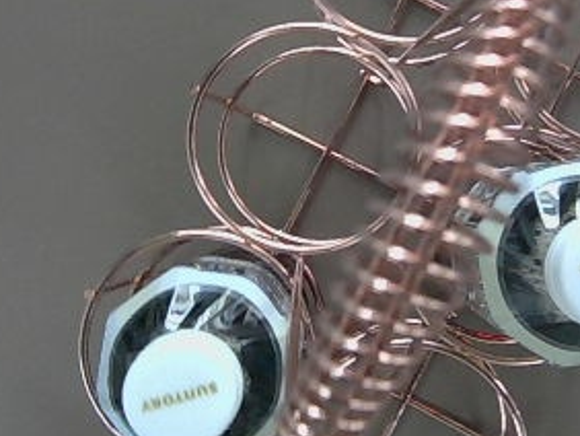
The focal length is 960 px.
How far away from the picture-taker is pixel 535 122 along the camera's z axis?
446 mm

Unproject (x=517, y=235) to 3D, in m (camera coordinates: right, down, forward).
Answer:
(0.066, 0.005, 0.273)

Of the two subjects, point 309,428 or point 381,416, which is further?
point 381,416

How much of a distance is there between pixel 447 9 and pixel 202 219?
15.7 centimetres

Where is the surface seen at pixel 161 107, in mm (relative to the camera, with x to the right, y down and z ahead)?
(-63, -54, 474)

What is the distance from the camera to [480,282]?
0.297 m

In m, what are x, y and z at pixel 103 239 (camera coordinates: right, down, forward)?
(-0.090, 0.010, 0.477)

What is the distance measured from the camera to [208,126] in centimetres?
47.2

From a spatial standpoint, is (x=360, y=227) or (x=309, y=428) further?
(x=360, y=227)

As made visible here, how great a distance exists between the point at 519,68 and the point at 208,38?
276 millimetres

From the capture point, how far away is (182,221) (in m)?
0.473

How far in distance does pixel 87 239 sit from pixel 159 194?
41 mm

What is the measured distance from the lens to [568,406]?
1.489 ft

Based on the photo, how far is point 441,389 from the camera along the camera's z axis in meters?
0.460

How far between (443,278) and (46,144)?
0.298 metres

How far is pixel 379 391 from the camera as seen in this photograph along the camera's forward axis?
0.835ft

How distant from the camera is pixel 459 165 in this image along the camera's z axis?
21.5 centimetres

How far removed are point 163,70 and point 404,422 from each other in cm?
20.7

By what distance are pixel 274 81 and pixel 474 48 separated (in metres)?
0.255

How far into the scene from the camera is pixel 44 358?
18.95 inches

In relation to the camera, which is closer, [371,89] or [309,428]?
[309,428]
